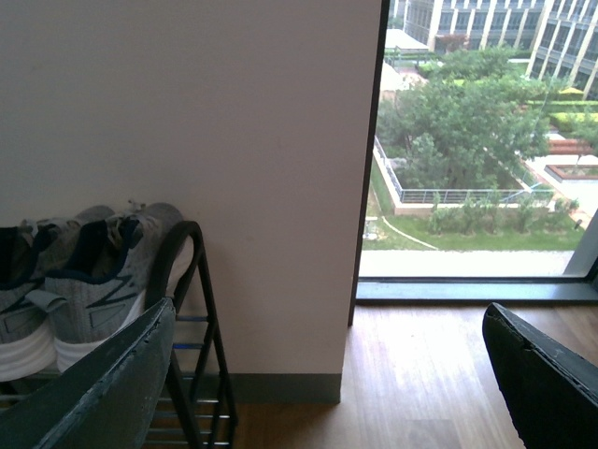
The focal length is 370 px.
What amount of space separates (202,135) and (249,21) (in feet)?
0.502

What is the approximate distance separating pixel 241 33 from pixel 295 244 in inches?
12.30

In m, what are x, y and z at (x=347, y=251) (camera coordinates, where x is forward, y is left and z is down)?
(0.616, -0.079, 0.037)

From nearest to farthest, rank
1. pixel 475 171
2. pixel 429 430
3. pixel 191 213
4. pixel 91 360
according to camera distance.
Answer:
pixel 91 360, pixel 191 213, pixel 429 430, pixel 475 171

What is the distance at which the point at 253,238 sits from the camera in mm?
592

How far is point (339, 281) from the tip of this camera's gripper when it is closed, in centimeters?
55.8

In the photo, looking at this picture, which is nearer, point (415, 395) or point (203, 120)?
point (203, 120)

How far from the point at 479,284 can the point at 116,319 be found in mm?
1151

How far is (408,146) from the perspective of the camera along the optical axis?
93.3 centimetres

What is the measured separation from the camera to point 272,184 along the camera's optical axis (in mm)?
545

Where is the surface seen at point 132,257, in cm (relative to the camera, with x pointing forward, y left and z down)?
(36.6, 16.5, 2.9)

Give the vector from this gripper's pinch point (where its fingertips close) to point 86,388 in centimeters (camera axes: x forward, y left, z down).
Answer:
(-3.4, 4.6, 0.6)

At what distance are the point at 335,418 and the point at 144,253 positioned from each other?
0.657m

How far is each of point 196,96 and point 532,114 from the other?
0.822 m

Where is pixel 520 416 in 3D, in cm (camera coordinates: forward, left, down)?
(8.4, -5.0, 4.3)

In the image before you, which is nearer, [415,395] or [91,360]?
[91,360]

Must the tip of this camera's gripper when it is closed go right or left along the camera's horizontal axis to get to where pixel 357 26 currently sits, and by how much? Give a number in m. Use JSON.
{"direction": "right", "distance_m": 0.060}

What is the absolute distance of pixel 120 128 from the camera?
49.4 centimetres

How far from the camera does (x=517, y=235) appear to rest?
3.688ft

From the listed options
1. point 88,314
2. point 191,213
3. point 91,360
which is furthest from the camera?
point 191,213

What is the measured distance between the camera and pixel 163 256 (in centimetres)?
41.2

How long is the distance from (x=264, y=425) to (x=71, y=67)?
774 mm

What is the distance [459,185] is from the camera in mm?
1014

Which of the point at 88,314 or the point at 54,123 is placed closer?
the point at 88,314

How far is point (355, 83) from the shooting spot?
0.469 metres

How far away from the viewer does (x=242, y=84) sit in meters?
0.467

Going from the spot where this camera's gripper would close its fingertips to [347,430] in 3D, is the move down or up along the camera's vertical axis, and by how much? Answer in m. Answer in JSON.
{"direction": "down", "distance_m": 0.423}
